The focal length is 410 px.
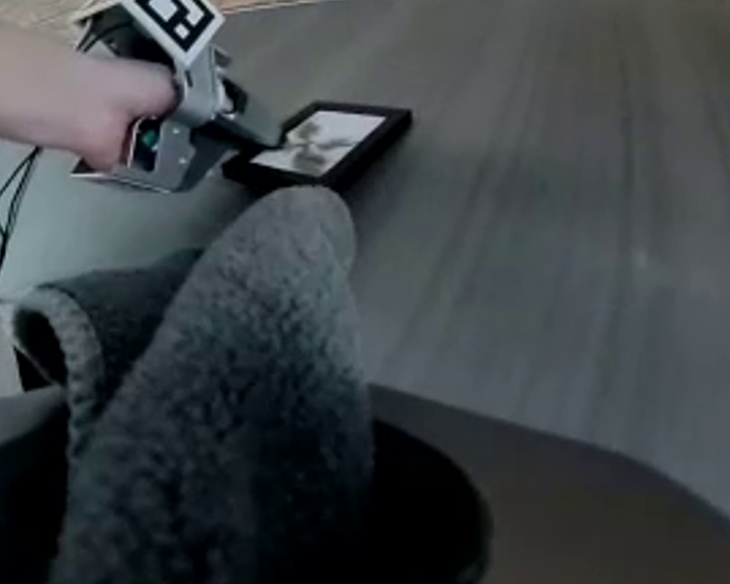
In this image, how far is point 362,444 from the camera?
0.360 ft

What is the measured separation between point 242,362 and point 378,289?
0.187 m

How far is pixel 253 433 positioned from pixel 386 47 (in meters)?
0.553

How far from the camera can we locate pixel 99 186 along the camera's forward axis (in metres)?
0.410

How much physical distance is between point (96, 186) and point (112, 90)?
0.868ft

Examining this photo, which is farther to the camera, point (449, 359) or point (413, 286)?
point (413, 286)

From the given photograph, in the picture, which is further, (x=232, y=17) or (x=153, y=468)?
(x=232, y=17)

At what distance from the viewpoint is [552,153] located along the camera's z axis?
33.0cm

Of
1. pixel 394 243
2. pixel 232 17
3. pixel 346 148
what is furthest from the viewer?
pixel 232 17

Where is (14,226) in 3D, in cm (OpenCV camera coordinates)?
(-42.7, -5.7, 38.6)

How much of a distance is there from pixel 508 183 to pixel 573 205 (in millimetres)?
50

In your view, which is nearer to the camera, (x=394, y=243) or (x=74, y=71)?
(x=74, y=71)

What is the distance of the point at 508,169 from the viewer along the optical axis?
1.073 ft

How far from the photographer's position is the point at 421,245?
296 millimetres

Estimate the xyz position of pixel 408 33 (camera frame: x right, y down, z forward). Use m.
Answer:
(0.082, -0.358, 0.526)

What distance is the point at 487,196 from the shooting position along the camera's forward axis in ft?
1.029

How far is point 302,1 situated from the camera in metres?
0.739

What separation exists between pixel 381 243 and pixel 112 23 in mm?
245

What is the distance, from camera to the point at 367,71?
18.54 inches

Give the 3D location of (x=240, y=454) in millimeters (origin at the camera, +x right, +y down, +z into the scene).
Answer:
(-26, 37, 90)

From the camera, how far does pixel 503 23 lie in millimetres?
496

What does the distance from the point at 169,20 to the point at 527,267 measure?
0.940ft

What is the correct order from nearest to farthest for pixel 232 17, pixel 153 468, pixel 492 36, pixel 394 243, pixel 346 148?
1. pixel 153 468
2. pixel 394 243
3. pixel 346 148
4. pixel 492 36
5. pixel 232 17
